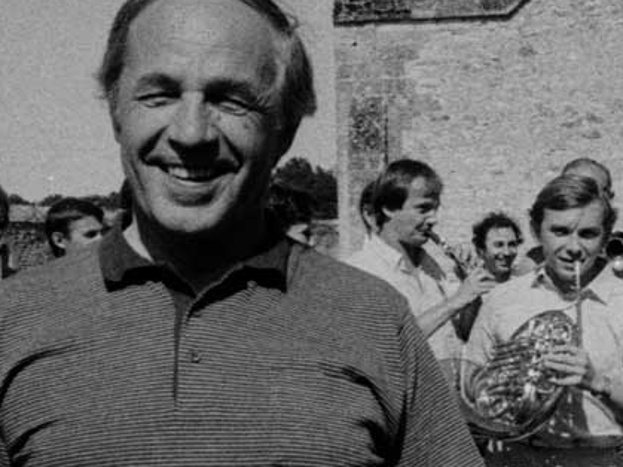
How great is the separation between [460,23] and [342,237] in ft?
10.4

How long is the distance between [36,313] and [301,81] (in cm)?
59

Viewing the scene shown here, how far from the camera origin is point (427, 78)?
17.9m

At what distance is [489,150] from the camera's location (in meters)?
17.7

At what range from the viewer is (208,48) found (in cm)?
229

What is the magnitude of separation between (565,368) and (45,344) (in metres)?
3.47

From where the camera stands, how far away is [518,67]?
17.7 metres

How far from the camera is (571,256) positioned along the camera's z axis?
19.2 ft

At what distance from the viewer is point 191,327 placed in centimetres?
226

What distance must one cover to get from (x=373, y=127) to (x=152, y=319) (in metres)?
15.8

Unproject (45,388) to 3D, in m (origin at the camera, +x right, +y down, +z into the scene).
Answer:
(-0.40, 0.24, 2.27)

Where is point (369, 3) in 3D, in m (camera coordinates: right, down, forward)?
(0.78, -3.02, 18.07)

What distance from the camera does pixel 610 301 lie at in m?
5.91

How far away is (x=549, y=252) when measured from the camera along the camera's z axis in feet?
19.5

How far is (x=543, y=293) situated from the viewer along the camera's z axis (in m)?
6.02

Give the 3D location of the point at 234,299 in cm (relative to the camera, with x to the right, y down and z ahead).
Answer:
(-12, 10, 228)
